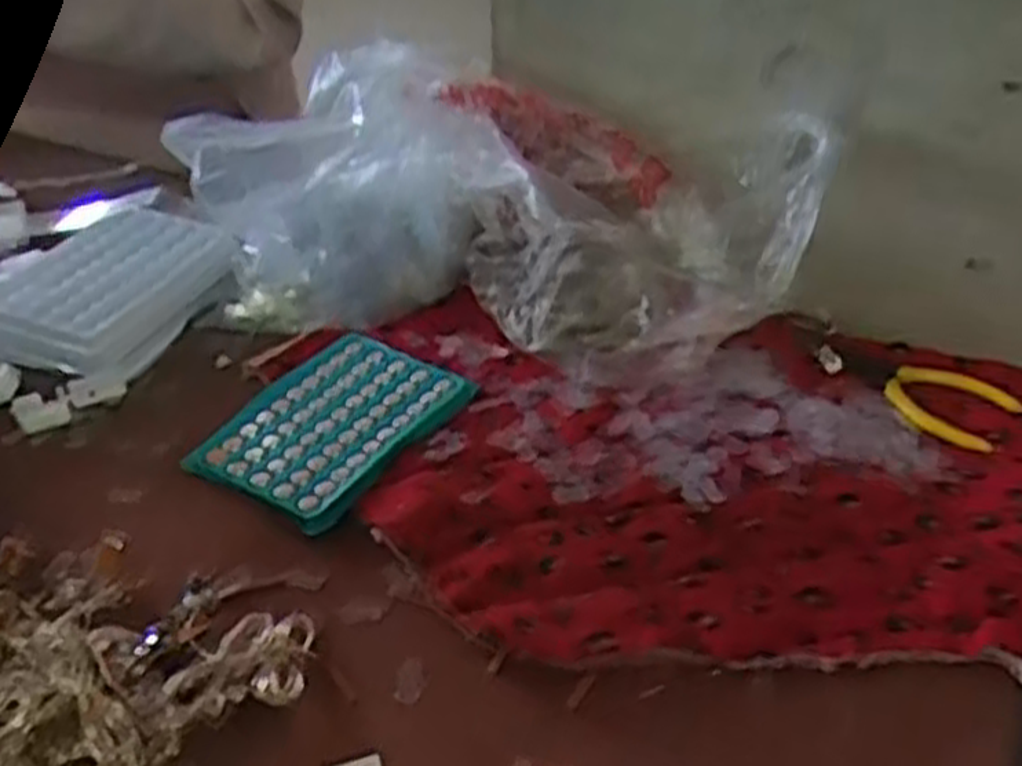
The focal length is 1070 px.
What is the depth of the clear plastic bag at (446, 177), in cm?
59.6
